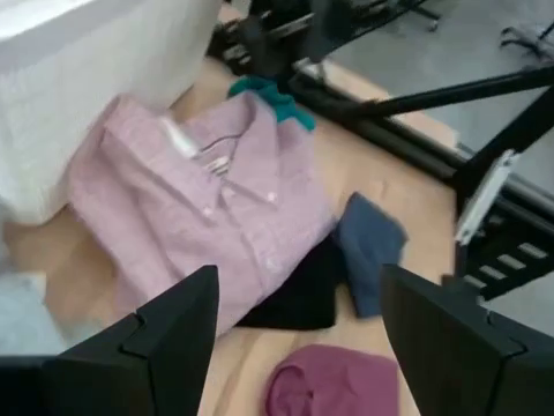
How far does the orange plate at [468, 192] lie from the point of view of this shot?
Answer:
No orange plate in view, so I can't say.
